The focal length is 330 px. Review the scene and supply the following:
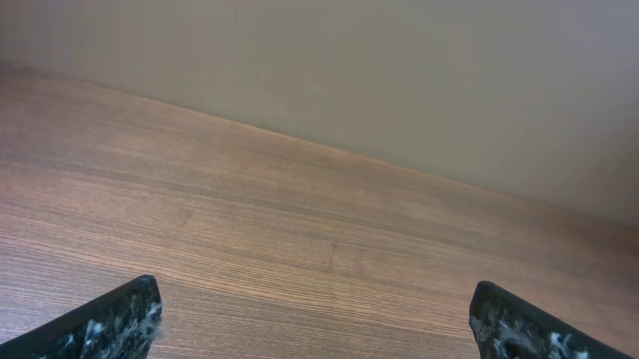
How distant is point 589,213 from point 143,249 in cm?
91.4

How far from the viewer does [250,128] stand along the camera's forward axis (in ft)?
1.97

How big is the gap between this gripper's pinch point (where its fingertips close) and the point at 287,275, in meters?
0.24

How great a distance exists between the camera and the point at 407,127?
2.086 feet

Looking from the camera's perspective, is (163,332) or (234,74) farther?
(234,74)

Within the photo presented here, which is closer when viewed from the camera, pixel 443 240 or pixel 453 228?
pixel 443 240

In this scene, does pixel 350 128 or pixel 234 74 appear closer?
pixel 234 74

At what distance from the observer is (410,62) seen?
57.4 cm

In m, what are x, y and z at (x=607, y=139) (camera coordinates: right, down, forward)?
(0.587, -0.084, 0.653)

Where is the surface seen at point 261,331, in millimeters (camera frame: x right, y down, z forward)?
(-49, 126, 269)

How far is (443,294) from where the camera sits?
0.37 meters

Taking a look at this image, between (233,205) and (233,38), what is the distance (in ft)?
1.03

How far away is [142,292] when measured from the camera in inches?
3.33

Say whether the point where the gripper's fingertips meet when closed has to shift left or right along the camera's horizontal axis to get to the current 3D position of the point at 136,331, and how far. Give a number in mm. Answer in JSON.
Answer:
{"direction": "left", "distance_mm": 46}

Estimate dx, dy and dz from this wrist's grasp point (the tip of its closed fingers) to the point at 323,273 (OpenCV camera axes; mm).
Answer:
(5, 66, 251)

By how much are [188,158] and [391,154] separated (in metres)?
0.40

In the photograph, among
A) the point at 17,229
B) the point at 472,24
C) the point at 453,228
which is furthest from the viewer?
the point at 472,24

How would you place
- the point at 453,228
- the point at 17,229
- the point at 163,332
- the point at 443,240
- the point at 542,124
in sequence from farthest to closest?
the point at 542,124, the point at 453,228, the point at 443,240, the point at 17,229, the point at 163,332

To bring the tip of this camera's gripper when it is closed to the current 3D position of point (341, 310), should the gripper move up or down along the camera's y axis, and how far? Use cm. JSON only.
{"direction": "down", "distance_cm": 9.2}

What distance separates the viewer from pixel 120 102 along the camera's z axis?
537 millimetres

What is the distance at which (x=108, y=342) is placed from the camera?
73 mm

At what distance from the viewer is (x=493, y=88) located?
599mm

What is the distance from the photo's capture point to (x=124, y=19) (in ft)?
1.72

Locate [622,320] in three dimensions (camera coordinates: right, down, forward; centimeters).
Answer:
(40.6, 18.9, 43.1)

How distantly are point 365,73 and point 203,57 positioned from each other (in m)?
0.29

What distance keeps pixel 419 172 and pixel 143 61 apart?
556mm

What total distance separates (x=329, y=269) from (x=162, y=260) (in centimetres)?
16.8
